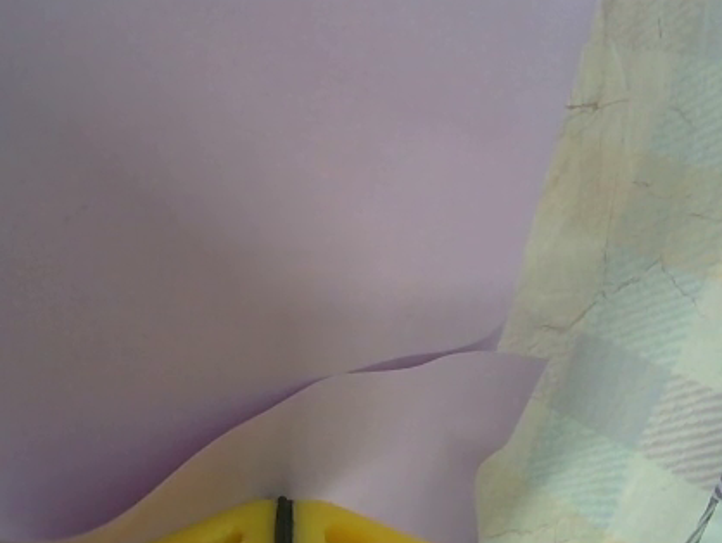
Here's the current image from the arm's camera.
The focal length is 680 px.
Who's farther from the camera here, pixel (104, 28) or pixel (600, 237)?
pixel (600, 237)
At what distance from the camera does pixel (192, 118) appear in cm?
5.9
is pixel (199, 230) more distant from the lens than pixel (641, 358)
no
Pixel (52, 460) is how far from the camera in cm?
6.1
